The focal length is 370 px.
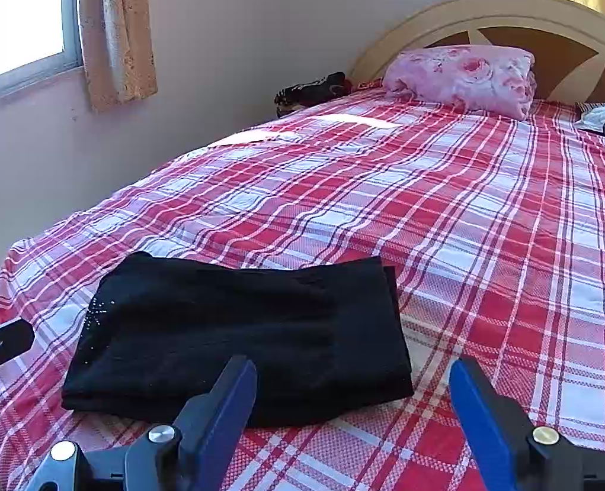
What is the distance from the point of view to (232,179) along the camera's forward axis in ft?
2.113

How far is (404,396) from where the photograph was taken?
0.774 ft

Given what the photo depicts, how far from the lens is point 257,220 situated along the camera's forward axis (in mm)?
508

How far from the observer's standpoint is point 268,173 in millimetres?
651

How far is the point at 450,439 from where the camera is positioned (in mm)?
214

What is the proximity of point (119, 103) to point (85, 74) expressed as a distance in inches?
9.16

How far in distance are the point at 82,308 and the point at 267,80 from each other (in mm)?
1931

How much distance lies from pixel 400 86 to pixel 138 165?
113.1 centimetres

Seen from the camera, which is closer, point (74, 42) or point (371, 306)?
point (371, 306)

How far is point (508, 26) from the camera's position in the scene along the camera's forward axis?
1229mm

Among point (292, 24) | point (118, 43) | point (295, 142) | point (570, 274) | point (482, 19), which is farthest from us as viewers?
point (292, 24)

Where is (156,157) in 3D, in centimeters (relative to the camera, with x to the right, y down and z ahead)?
(-67.4, -40.4, 153.6)

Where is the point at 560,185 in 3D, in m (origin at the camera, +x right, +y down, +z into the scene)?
(0.488, -0.124, 0.563)

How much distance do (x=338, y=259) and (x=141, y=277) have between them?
21.5cm

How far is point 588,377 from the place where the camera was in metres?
0.221

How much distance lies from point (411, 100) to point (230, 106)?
100.4 centimetres

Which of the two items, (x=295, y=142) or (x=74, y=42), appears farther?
(x=74, y=42)

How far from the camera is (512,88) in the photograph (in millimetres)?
980

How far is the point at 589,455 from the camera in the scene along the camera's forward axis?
51 mm

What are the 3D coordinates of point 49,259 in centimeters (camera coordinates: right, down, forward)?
(-39.6, 1.6, 46.6)

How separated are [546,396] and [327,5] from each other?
82.14 inches

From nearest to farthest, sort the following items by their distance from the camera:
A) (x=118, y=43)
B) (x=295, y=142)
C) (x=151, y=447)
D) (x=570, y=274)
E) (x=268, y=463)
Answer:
(x=151, y=447) < (x=268, y=463) < (x=570, y=274) < (x=295, y=142) < (x=118, y=43)

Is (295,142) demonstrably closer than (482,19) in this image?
Yes
